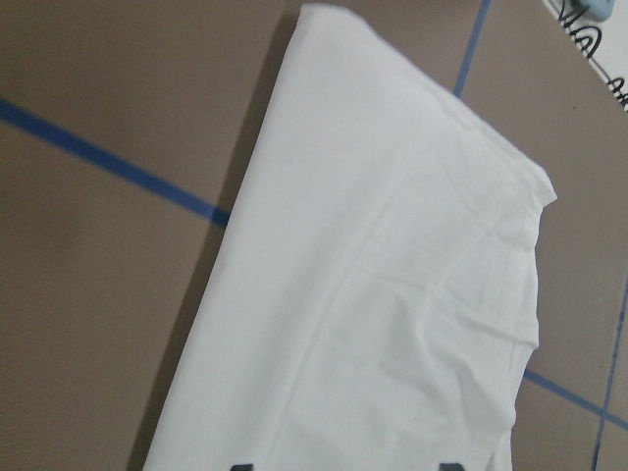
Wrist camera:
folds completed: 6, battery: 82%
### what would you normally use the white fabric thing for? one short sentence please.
a cloth like that is normally used for wiping or drying things.

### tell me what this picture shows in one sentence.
a folded white cloth lies on a brown surface crossed by blue lines, with part of a white object with dark loops in the top right corner.

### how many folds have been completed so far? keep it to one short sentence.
6 folds have been completed so far.

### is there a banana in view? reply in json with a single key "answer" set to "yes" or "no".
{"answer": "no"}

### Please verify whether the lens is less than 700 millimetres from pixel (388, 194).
yes

